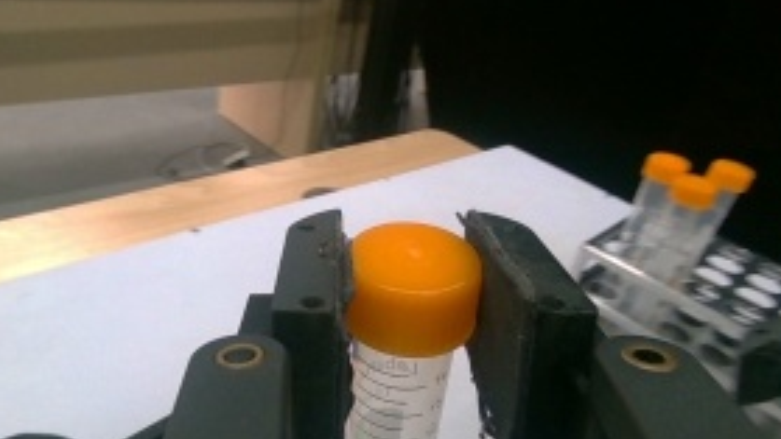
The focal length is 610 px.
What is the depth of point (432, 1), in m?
1.507
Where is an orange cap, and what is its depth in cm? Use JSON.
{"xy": [418, 267], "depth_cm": 9.6}
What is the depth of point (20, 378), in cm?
30.2
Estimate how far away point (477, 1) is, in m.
1.394
